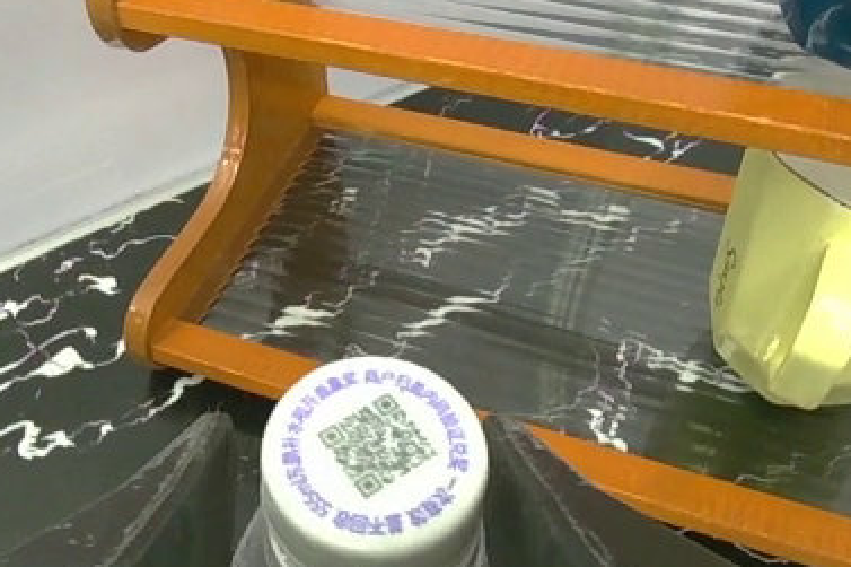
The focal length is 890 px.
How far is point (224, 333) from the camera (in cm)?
40.1
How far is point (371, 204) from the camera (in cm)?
45.2
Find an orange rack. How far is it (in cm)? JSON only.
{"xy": [308, 7], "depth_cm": 28.5}
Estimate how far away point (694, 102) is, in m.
0.24
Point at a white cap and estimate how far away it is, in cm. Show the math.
Location: (375, 466)
Opposite edges: (262, 494), (484, 494)
Apparent span = 484 − 262 = 222 px
Real span ≈ 3.1 cm
Depth = focal length × real span ÷ apparent span = 890 × 3.1 ÷ 222 = 12.4 cm
